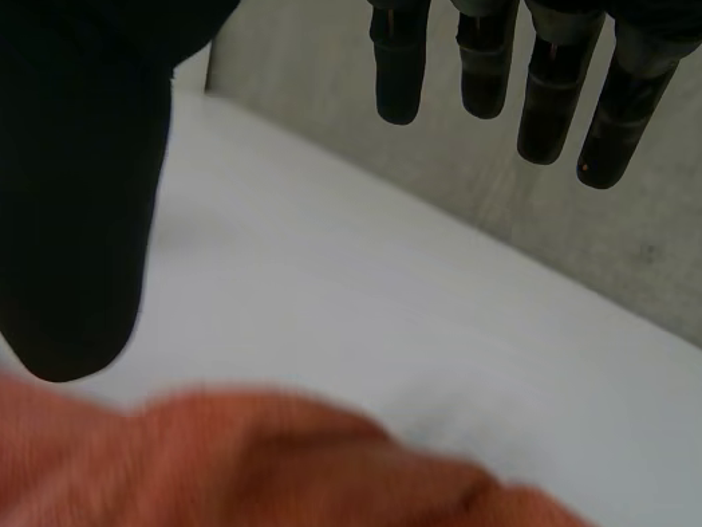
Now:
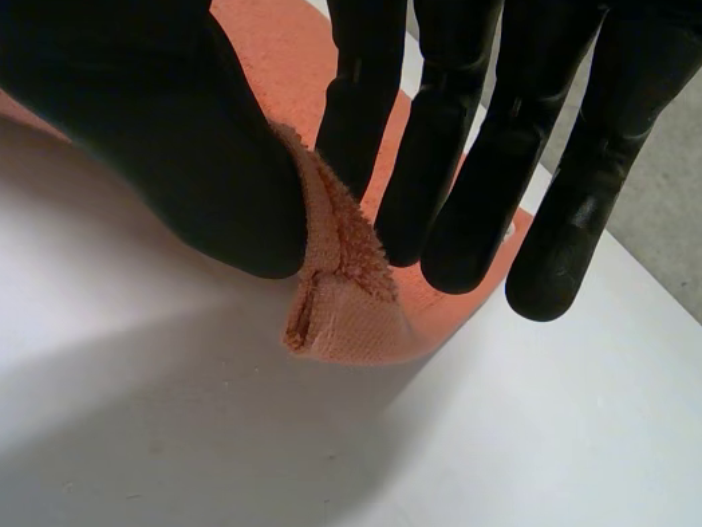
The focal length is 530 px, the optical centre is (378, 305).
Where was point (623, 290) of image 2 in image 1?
out of view
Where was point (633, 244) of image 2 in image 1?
out of view
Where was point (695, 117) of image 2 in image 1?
out of view
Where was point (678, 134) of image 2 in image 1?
out of view
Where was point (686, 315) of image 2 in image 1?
out of view
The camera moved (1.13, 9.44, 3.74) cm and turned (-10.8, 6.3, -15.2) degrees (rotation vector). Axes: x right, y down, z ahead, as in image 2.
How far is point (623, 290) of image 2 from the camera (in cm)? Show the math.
In image 1: out of view, so can't triangulate
Depth by eye ≈ 49.6 cm
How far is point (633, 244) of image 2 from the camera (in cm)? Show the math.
In image 1: out of view, so can't triangulate
Depth by eye ≈ 62.2 cm
